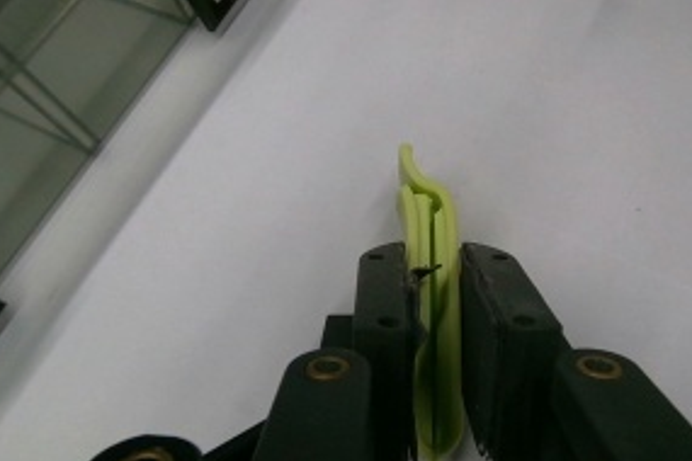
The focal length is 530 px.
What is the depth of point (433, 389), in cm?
8.8
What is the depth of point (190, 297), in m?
0.13
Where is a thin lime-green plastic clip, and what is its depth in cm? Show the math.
Pixel: (426, 197)
Edges: (425, 179), (446, 455)
Span in the image = √((446 − 425)² + (455 − 179)²) = 277 px
Actual span ≈ 5.5 cm
Depth = focal length × actual span / span in the image = 530 × 5.5 / 277 = 10.5 cm
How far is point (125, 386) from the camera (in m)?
0.12
